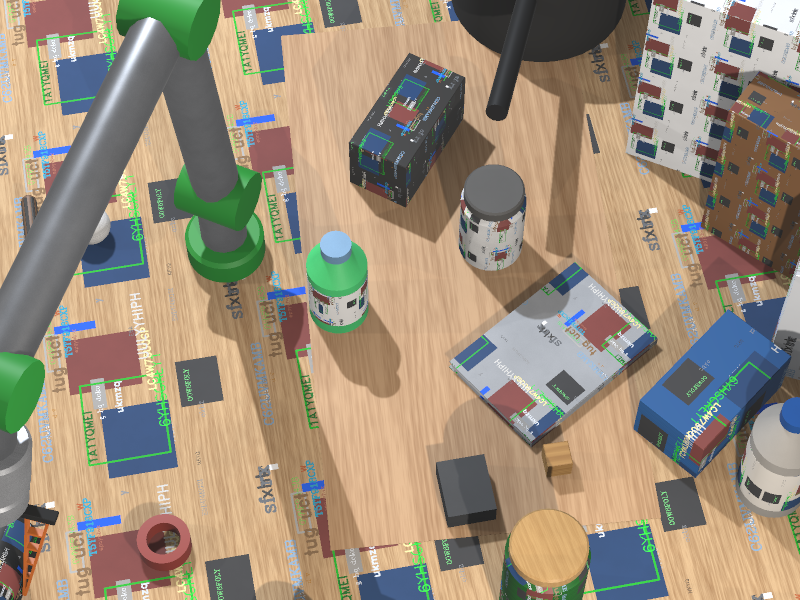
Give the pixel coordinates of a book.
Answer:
(553, 353)

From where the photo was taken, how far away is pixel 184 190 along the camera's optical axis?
193.7 cm

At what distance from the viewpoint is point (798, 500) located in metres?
1.892

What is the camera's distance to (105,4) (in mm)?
2215

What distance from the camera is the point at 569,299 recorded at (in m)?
2.016

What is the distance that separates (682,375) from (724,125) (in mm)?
269

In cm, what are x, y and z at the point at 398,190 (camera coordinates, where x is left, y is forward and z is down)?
(0.2, 206.1, -11.2)

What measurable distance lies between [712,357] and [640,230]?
7.86 inches

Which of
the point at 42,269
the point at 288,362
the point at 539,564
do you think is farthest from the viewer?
the point at 288,362

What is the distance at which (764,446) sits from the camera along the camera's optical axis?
182.0cm

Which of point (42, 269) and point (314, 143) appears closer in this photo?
point (42, 269)

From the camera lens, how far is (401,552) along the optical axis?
1893 mm

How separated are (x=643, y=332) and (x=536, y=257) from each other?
0.456 ft

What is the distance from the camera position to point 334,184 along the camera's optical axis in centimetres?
209.7

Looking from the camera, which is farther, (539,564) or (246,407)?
(246,407)

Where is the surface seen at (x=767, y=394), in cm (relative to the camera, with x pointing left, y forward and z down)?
(-35.6, 194.9, 9.1)

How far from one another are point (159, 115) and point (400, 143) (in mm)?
280

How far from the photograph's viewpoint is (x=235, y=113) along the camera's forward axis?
84.34 inches
